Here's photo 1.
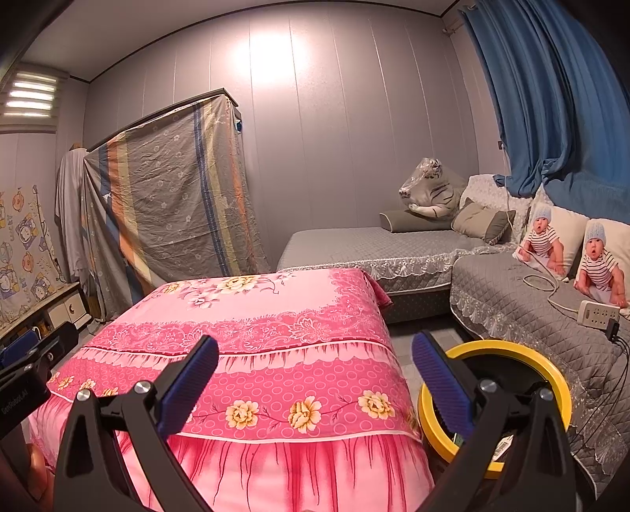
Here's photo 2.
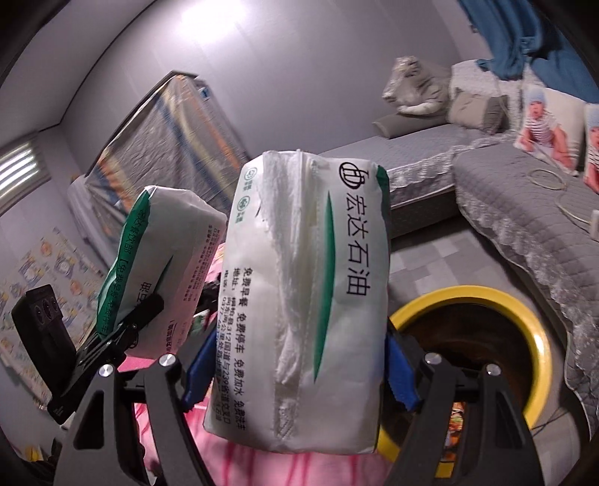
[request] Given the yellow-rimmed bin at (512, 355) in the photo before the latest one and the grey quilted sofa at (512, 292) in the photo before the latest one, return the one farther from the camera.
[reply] the grey quilted sofa
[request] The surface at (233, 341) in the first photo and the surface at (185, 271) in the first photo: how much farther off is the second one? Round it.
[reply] 1.2 metres
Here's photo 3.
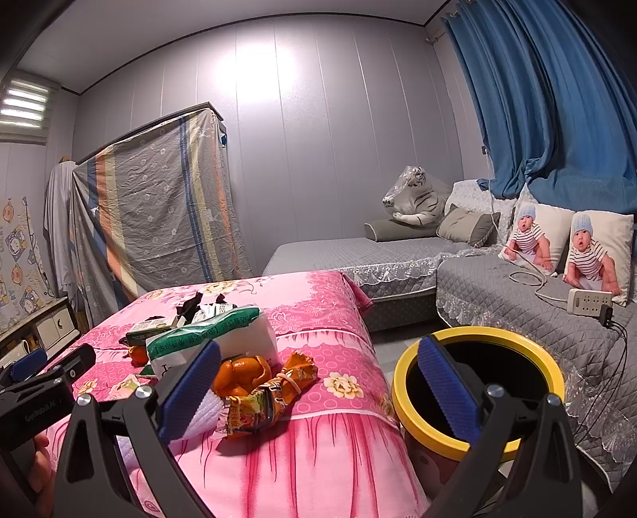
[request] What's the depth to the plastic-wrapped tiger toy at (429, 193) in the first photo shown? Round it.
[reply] 1.8 metres
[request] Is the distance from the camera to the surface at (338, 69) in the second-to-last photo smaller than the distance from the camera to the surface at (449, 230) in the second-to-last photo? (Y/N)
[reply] N
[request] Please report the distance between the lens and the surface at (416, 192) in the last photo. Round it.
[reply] 1.9 metres
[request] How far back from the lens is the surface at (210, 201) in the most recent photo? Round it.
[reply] 1.5 metres
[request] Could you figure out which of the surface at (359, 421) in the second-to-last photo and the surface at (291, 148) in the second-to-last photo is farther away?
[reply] the surface at (291, 148) in the second-to-last photo
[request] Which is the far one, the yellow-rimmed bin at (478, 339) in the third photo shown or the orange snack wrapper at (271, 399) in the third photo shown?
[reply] the yellow-rimmed bin
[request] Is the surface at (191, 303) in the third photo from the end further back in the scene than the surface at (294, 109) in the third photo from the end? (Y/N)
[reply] N
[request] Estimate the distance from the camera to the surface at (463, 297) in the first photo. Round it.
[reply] 1.0 metres
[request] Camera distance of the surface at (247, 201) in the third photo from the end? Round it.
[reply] 1.6 metres
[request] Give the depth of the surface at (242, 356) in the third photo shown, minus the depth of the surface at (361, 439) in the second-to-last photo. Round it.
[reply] 0.2 metres
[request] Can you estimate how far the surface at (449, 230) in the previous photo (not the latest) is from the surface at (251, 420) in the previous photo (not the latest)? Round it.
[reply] 1.4 metres
